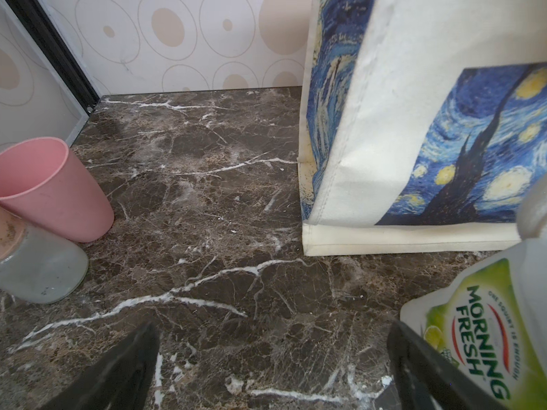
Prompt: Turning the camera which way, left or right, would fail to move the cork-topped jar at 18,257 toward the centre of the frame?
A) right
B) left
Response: A

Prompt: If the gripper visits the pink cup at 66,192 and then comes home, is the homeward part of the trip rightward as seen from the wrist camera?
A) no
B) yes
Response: B

